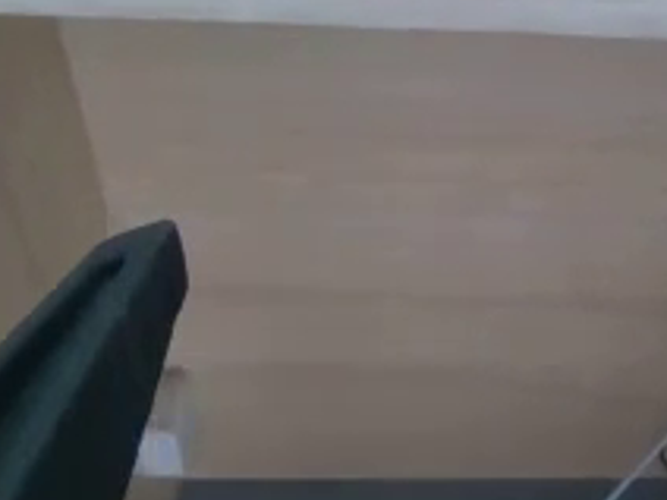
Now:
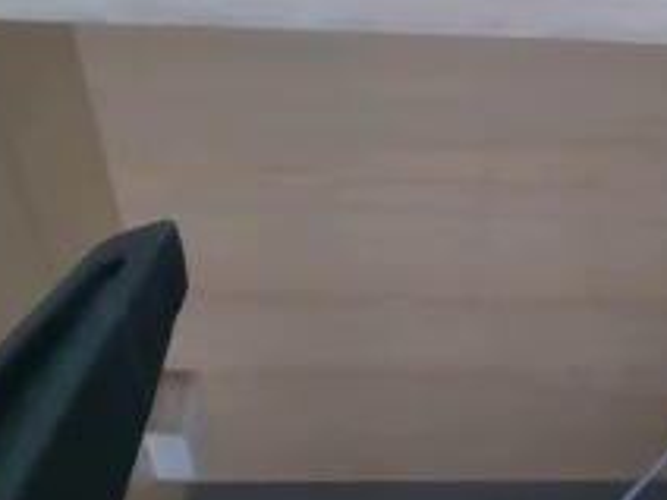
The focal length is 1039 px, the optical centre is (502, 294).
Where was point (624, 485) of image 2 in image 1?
[611, 483]
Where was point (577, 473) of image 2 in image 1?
[567, 471]
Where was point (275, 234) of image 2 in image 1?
[262, 231]
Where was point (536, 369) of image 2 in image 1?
[524, 367]
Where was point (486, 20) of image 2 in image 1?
[431, 12]
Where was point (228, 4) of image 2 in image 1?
out of view
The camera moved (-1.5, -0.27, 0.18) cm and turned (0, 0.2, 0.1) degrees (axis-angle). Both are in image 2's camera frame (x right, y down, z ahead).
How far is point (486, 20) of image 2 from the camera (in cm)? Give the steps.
Match in image 1: (431, 12)
Lens distortion: small
Without the rotation = (431, 12) rotated by (0, -0.2, -0.1) degrees = (427, 12)
Parallax in x = 427 - 486 = -59 px
Pixels from centre = 427 - 502 = -75 px
Depth = (focal length * move right - pixels from centre * move ahead) / parallax = (1039 * (-1.5) - (-75) * 0.18) / (-59) = (-1558.5 - (-13.5)) / (-59) = -1545 / (-59) = 26.2 cm
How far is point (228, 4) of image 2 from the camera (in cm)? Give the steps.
Match in image 1: out of view, so can't triangulate
Estimated depth ≈ 25.3 cm
